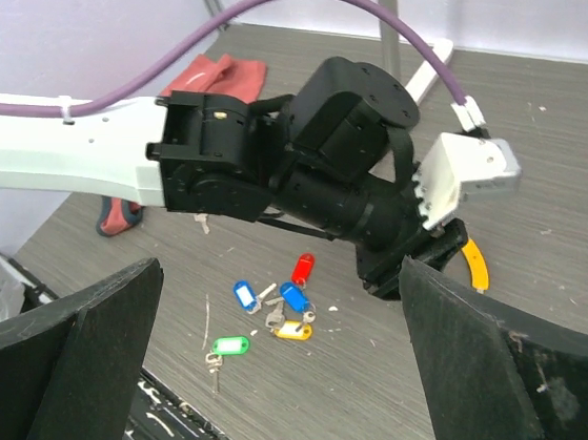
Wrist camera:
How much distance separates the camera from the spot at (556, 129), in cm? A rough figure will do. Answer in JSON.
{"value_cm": 57}
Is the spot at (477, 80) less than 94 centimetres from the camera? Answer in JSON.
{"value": true}
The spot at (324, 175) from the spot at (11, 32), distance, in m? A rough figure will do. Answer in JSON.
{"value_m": 0.69}
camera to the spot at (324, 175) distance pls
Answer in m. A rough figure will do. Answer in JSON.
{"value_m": 0.30}
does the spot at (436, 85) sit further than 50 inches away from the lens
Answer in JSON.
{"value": false}
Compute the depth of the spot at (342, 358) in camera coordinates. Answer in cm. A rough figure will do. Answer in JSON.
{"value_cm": 48}
